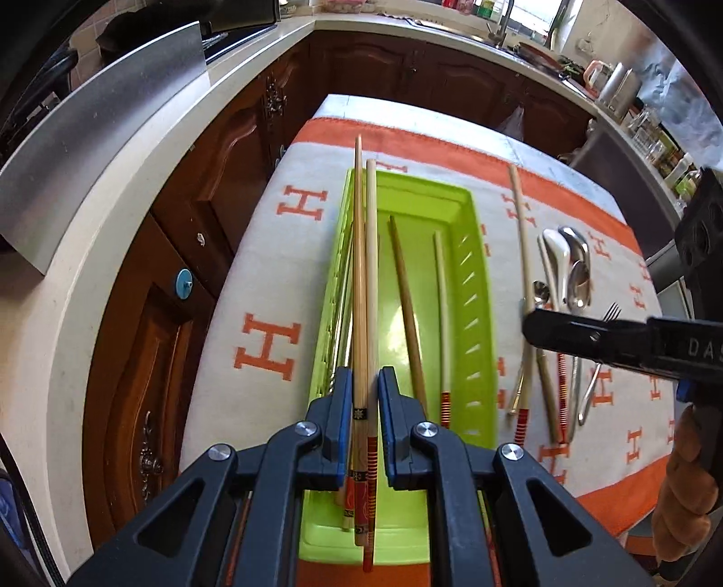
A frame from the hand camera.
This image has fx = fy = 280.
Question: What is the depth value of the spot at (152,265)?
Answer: The camera is 221 millimeters from the spot at (152,265).

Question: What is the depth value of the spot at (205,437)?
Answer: The camera is 167 millimeters from the spot at (205,437).

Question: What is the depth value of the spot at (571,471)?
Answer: The camera is 175 millimeters from the spot at (571,471).

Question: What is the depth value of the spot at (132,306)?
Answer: The camera is 193 millimeters from the spot at (132,306).

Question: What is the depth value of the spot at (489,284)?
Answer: The camera is 189 millimeters from the spot at (489,284).

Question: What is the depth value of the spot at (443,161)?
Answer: The camera is 320 millimeters from the spot at (443,161).

